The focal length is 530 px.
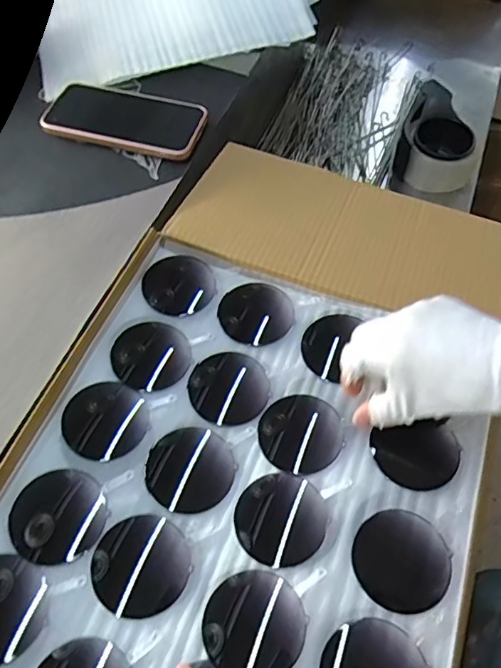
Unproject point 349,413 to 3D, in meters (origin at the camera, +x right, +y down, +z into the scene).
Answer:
(0.077, 0.062, 0.420)

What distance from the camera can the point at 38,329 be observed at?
44.5 centimetres

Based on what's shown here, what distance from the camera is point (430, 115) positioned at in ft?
2.38

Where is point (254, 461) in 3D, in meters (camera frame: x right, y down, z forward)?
(0.003, 0.096, 0.402)

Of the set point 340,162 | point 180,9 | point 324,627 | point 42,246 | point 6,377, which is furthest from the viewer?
point 340,162

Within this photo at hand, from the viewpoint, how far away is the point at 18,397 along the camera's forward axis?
413mm

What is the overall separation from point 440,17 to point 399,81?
0.31m

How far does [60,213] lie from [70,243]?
0.04m

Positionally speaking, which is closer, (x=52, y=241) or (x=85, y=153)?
(x=52, y=241)

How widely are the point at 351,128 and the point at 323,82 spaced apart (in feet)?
0.34

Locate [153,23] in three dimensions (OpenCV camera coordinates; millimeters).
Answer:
(-117, -372, 642)

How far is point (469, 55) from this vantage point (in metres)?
1.07

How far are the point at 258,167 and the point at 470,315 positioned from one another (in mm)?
305

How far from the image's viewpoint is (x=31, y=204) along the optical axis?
0.52m

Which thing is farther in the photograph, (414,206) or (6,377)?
(414,206)

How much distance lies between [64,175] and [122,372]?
0.21 metres

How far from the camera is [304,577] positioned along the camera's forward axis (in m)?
0.35

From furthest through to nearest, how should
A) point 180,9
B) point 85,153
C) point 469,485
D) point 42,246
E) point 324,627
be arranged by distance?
point 180,9, point 85,153, point 42,246, point 469,485, point 324,627

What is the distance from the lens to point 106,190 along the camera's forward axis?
530mm

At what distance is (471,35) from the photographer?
1054 mm

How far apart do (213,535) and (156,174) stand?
13.85 inches

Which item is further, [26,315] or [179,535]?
[26,315]

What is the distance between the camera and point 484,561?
1180 mm
